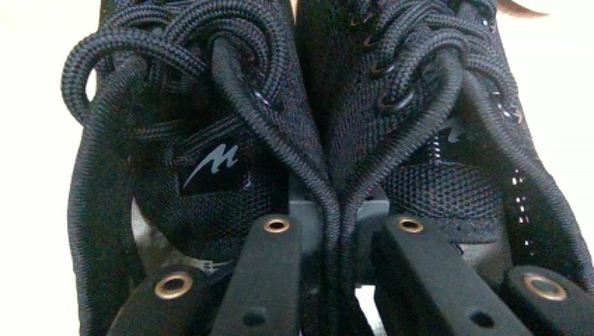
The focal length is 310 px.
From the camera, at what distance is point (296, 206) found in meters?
0.081

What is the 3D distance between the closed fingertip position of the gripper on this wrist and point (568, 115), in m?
0.188

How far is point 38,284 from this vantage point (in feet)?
0.500

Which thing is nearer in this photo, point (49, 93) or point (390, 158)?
point (390, 158)

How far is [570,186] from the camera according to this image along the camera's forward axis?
18.5 centimetres

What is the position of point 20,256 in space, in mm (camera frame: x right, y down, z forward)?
(-141, 45, 154)

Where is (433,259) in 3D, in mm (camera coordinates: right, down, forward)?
(28, 19, 62)

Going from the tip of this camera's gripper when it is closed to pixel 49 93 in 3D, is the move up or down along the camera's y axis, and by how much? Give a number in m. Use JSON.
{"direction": "up", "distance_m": 0.050}

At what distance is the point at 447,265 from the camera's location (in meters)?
0.060

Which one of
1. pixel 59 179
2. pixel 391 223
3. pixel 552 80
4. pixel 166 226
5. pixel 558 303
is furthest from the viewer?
pixel 552 80

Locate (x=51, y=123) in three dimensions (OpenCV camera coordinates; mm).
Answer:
(-137, -25, 168)

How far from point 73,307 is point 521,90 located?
28.8 centimetres

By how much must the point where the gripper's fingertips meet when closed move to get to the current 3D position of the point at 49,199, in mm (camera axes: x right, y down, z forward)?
(-141, 9, 47)

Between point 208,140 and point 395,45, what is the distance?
0.062m

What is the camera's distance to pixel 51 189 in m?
0.161

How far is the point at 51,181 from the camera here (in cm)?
16.2

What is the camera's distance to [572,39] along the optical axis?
205 mm

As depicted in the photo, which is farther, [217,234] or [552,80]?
[552,80]

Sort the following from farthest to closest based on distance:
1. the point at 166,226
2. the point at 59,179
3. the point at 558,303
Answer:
the point at 59,179
the point at 166,226
the point at 558,303

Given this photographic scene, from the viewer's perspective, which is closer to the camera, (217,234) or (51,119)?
(217,234)

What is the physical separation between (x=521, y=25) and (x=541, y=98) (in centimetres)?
5.2

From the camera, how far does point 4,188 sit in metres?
0.160

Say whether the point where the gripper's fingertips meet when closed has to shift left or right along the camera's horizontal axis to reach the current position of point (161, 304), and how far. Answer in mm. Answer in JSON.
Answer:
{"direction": "left", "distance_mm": 34}

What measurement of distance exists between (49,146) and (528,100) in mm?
288

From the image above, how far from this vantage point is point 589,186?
0.611 ft

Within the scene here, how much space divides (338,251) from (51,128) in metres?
0.177

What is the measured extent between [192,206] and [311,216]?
3.9 centimetres
